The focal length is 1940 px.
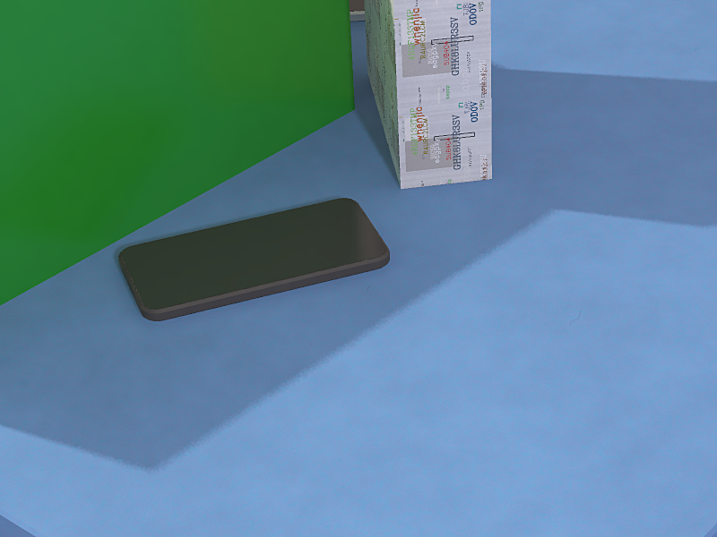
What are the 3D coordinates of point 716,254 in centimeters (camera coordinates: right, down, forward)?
(20.4, -0.8, 110.5)

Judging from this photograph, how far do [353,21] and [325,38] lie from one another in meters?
0.149

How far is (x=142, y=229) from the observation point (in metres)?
1.153

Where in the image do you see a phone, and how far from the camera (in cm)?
(252, 259), 110.8 cm

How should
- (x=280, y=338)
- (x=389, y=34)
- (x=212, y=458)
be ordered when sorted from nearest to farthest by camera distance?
(x=212, y=458)
(x=280, y=338)
(x=389, y=34)

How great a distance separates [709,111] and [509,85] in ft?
0.433

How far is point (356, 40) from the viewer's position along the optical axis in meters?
1.335

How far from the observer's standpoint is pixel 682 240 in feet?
3.669

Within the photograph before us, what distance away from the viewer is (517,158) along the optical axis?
3.935 feet

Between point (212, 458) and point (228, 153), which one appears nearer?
point (212, 458)

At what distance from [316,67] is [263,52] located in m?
0.052

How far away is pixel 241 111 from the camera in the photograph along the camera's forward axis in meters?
1.180

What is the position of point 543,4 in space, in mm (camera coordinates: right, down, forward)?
(131, -187, 1368)

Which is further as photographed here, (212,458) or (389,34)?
(389,34)

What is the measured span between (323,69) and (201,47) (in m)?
0.112

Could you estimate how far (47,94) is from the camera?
1.061 m

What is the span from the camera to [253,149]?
1.201 metres

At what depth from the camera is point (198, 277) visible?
109.4cm
